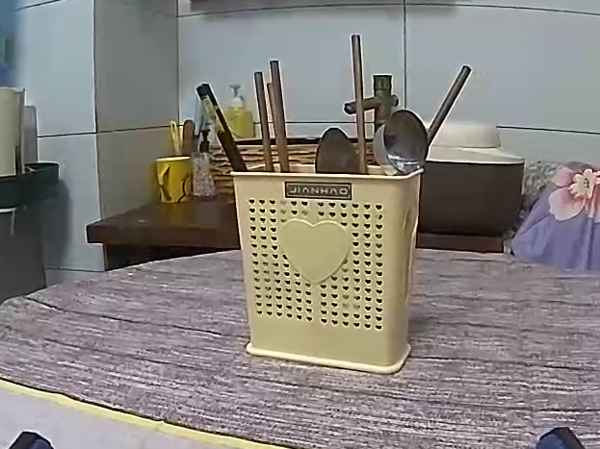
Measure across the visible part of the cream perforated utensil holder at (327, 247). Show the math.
Physical size ≈ 13.5 cm
Edge pixels: (244, 272), (411, 272)
Size in the image = 411 - 244 = 167 px
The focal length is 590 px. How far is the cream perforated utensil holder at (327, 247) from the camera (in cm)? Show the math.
Depth = focal length × physical size / size in the image = 590 × 13.5 / 167 = 47.7 cm
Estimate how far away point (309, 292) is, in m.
0.467
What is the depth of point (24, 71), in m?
1.159
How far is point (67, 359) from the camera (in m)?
0.490
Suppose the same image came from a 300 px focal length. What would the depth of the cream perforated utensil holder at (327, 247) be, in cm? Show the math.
Depth = focal length × physical size / size in the image = 300 × 13.5 / 167 = 24.3 cm
